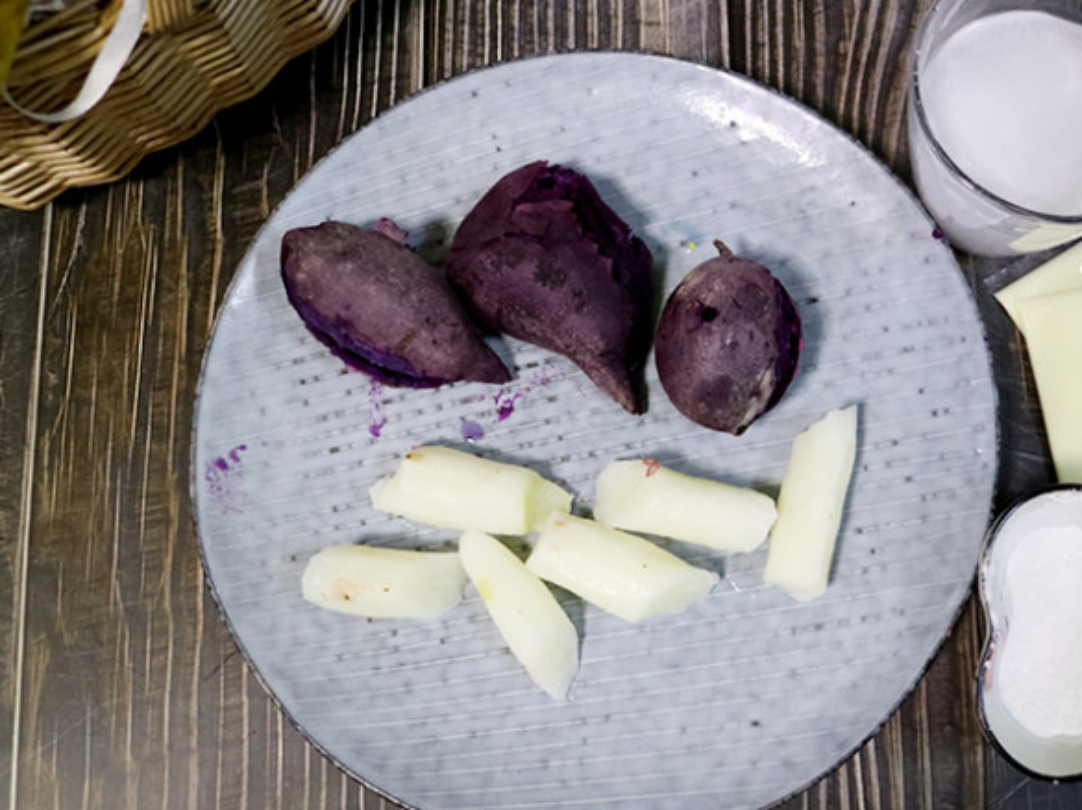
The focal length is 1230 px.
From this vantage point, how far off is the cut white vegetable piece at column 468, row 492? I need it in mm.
441 millimetres
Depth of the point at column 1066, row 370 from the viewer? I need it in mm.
459 millimetres
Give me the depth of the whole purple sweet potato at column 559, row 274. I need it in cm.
42.9 centimetres
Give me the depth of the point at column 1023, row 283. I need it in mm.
469 millimetres
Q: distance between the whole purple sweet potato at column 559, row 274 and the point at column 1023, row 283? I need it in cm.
17.6 centimetres
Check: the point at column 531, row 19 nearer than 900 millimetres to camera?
yes
